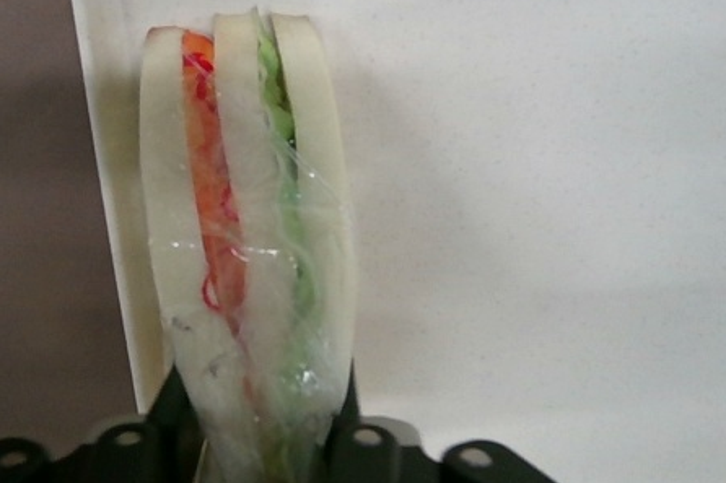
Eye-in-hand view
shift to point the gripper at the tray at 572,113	Right: 0.089 meters, then up: 0.069 meters.
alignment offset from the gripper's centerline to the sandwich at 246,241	Left: 0.003 meters, then up: 0.044 meters.
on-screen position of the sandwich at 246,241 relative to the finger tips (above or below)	Above.
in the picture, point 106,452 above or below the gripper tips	Below.
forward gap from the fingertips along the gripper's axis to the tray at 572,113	0.034 meters.
